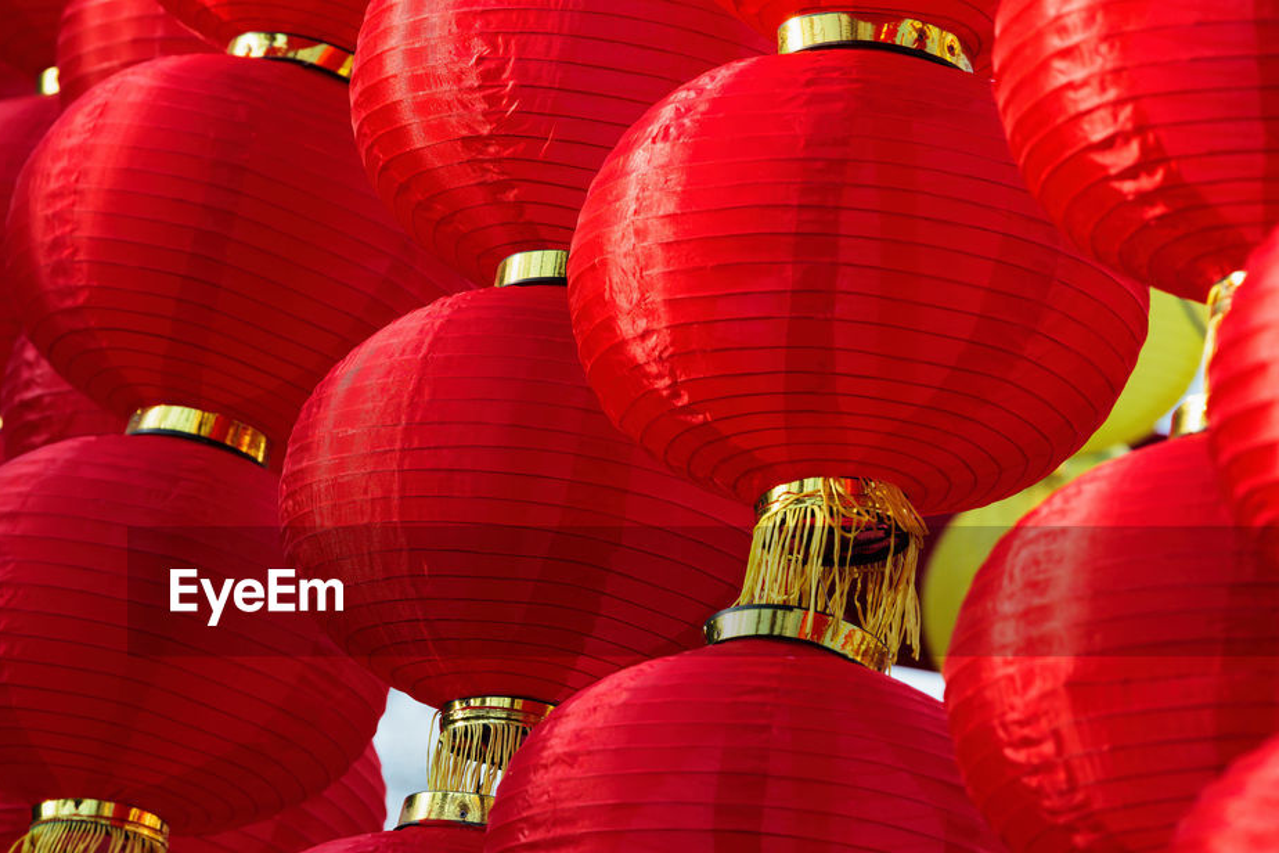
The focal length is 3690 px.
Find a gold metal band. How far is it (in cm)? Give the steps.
Location: (874, 36)
Edges: (781, 27), (964, 46)
Size in pixels = sqrt((964 - 781)^2 + (46 - 27)^2) = 184 px
Real size: about 11.8 cm
Distance from the camera = focal length * real size / size in pixels = 3690 * 11.8 / 184 = 236.6 cm
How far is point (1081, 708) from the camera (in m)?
2.06
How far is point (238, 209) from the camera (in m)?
2.83
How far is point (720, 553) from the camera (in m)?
2.55
